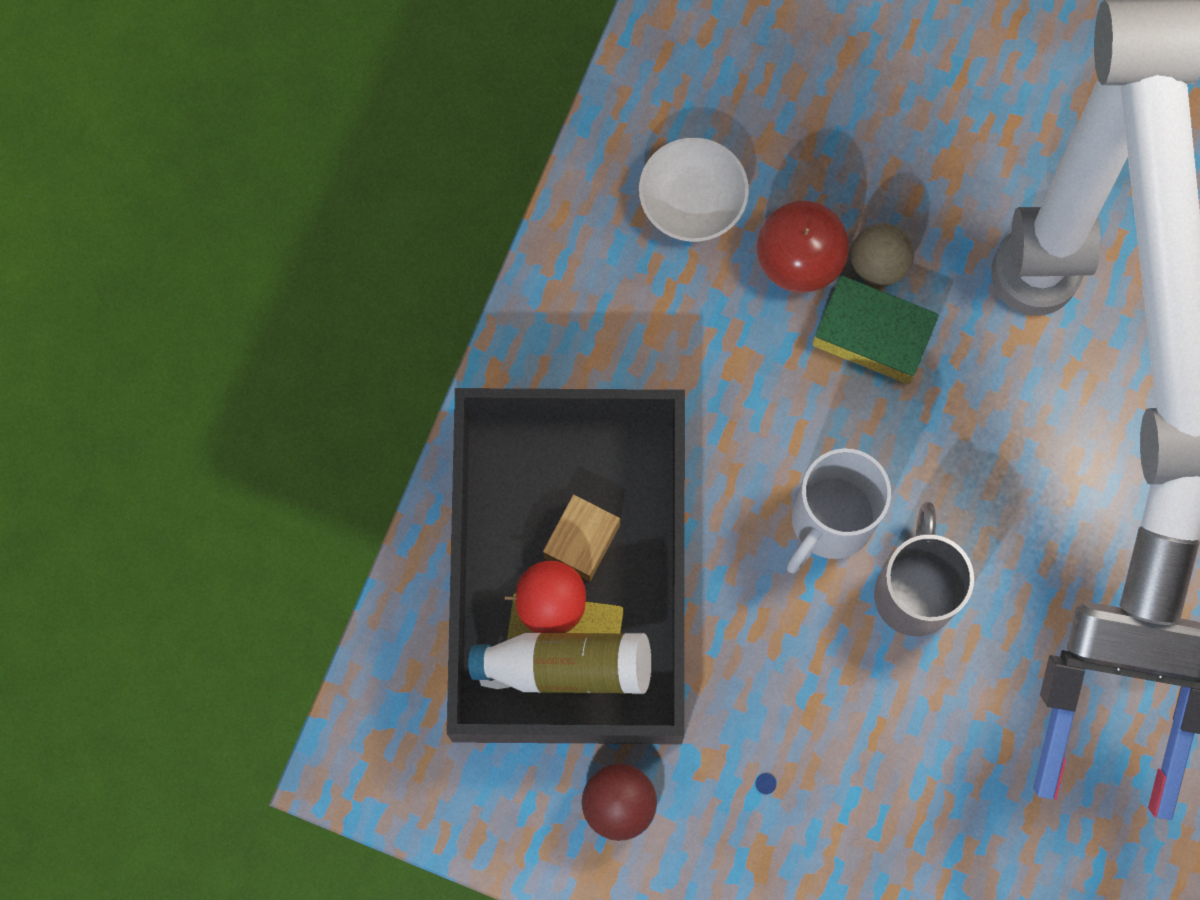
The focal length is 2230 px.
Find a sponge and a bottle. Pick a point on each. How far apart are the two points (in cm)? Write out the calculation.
Sponge: at (875, 329), depth: about 199.0 cm
Bottle: at (567, 662), depth: about 184.9 cm
Gap in the image plane: about 39.4 cm
Depth gap = 199.0 - 184.9 = 14.1 cm
Total distance = sqrt(gap in the image plane^2 + depth gap^2) = sqrt(39.4^2 + 14.1^2) = 41.8 cm
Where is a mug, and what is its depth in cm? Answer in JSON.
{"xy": [839, 504], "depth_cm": 198.6}
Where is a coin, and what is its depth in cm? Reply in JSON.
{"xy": [765, 783], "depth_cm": 193.4}
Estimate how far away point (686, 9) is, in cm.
209.7
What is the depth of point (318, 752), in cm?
194.3
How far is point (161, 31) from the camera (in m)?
3.02
